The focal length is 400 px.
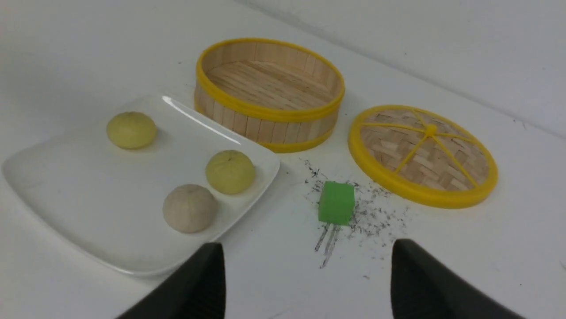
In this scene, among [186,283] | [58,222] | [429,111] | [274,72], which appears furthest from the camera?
[429,111]

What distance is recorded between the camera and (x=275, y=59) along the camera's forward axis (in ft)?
2.243

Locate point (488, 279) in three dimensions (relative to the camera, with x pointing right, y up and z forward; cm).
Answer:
(21.7, -12.5, 44.5)

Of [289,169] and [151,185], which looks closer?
[151,185]

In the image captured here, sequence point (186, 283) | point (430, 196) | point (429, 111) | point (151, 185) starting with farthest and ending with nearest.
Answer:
point (429, 111)
point (430, 196)
point (151, 185)
point (186, 283)

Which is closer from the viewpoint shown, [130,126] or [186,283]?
[186,283]

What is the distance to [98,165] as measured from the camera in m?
0.465

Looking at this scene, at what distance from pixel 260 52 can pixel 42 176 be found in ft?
1.259

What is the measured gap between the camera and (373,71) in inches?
32.30

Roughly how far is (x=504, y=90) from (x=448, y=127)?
0.720 feet

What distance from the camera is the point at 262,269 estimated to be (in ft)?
1.315

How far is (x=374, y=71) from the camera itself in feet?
2.694

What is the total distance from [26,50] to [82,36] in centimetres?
9.8

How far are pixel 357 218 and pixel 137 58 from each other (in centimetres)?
46.8

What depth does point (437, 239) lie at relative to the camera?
0.480m

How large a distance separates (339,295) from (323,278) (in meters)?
0.024

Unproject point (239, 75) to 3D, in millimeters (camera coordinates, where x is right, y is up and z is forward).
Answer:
(-82, 145, 636)

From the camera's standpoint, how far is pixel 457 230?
19.67 inches

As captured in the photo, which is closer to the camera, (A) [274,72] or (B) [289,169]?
(B) [289,169]

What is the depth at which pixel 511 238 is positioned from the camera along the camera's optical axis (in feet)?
1.658

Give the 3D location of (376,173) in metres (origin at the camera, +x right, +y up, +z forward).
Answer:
(0.114, -0.009, 0.537)

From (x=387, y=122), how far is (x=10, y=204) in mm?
487

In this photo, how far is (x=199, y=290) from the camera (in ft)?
0.299
